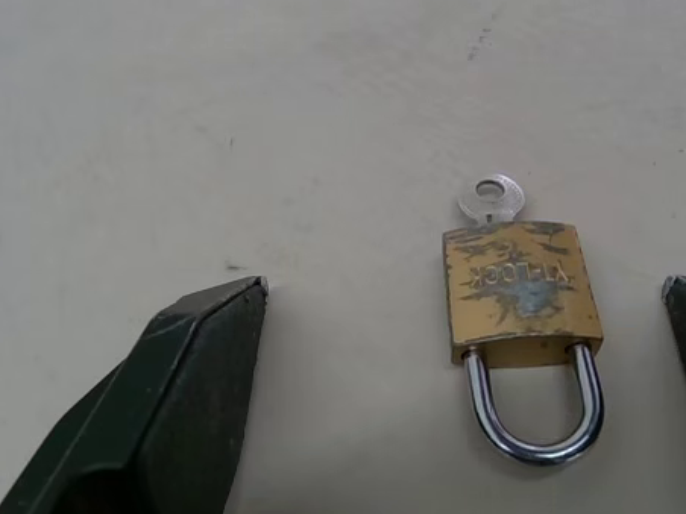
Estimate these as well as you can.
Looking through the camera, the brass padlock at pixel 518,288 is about 9.6 cm away.
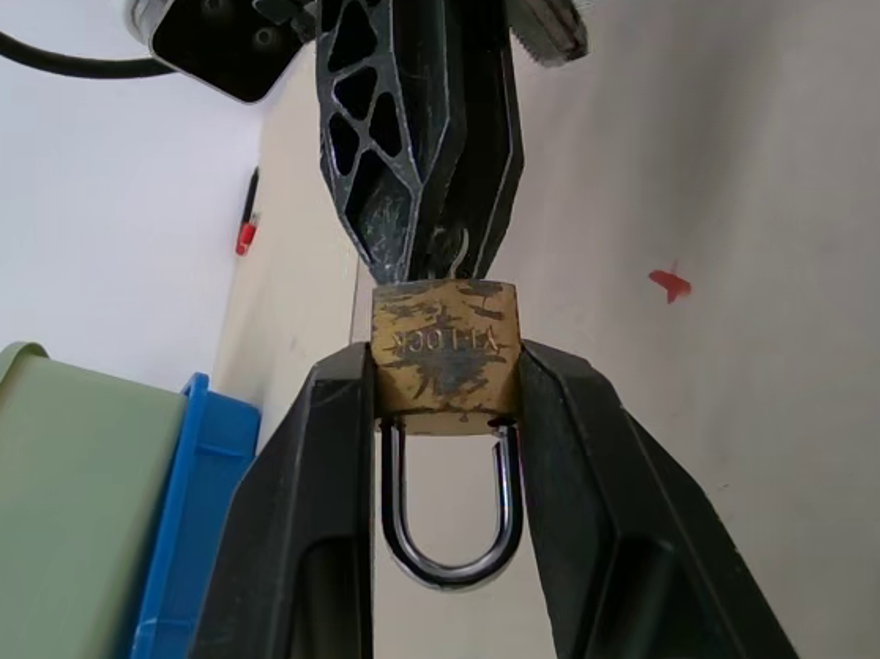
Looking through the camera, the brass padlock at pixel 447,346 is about 9.2 cm away.
